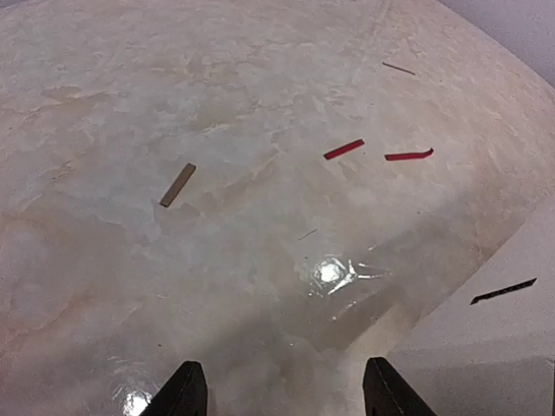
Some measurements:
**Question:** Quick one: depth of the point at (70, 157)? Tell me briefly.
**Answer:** Relative to the camera, the point at (70, 157) sits at a depth of 17 cm.

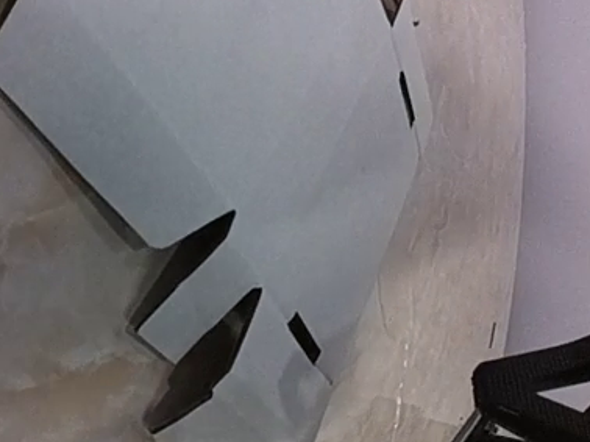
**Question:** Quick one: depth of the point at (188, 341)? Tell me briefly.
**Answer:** Relative to the camera, the point at (188, 341) sits at a depth of 15 cm.

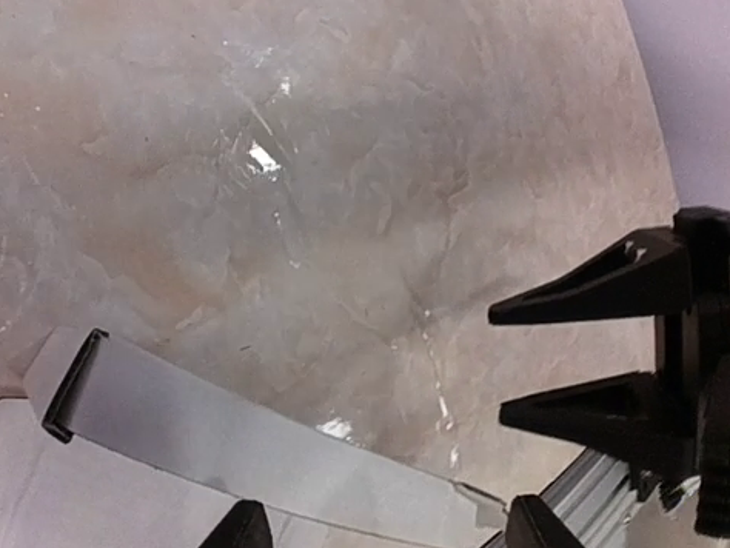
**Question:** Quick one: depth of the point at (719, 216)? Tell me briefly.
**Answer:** Relative to the camera, the point at (719, 216) sits at a depth of 16 cm.

